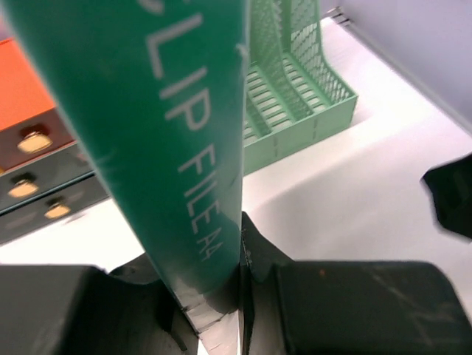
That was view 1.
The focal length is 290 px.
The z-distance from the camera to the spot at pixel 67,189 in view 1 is 528 mm.
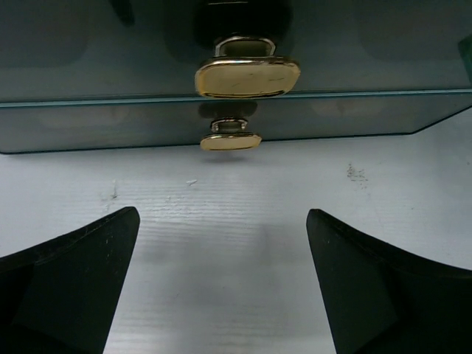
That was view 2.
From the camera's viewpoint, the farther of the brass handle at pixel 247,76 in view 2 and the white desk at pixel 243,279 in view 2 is the white desk.
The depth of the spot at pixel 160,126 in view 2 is 185 mm.
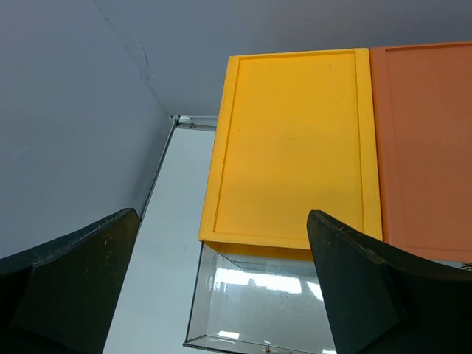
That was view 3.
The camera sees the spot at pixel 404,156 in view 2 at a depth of 250 mm.
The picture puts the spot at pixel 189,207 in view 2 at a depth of 223 mm.
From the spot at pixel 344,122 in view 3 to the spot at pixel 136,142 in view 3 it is 410 mm.
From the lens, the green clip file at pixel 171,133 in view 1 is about 46 mm away.
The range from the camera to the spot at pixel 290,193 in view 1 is 531 mm.
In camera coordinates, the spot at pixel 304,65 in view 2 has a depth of 124 mm.
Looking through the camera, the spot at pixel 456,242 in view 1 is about 445 mm away.
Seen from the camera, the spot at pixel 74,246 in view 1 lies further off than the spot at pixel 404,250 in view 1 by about 102 mm.
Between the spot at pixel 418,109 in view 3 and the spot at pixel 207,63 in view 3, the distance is 333 mm.
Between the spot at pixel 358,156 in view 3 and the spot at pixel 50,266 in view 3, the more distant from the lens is the spot at pixel 358,156 in view 3.
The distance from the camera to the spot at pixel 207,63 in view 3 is 489 mm.
